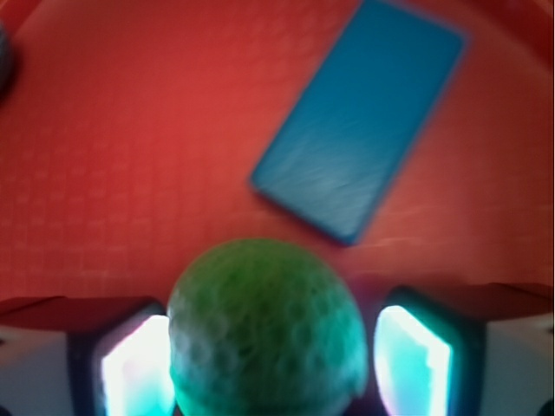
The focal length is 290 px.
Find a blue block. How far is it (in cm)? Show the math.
Location: (360, 139)
Edges: (308, 85), (412, 144)
Size in the image = sqrt((412 - 308)^2 + (144 - 85)^2) = 120 px
True size ≈ 3.5 cm
Distance from the camera = focal length * true size / size in the image = 290 * 3.5 / 120 = 8.5 cm
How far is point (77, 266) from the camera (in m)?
0.095
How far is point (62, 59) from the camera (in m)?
0.104
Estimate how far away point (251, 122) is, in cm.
9.4
